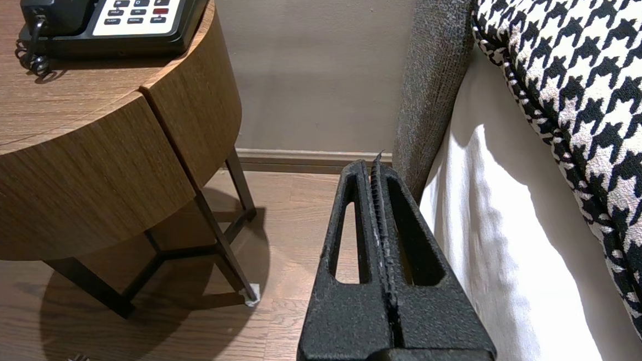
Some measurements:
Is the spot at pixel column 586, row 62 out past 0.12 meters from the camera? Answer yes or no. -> Yes
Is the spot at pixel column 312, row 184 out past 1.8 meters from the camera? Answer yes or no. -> No
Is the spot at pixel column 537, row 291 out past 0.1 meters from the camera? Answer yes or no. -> Yes
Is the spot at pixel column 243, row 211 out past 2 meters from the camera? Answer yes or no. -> No
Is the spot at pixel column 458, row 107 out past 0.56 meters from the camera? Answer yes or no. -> No
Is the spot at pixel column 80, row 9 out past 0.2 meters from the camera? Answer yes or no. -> Yes
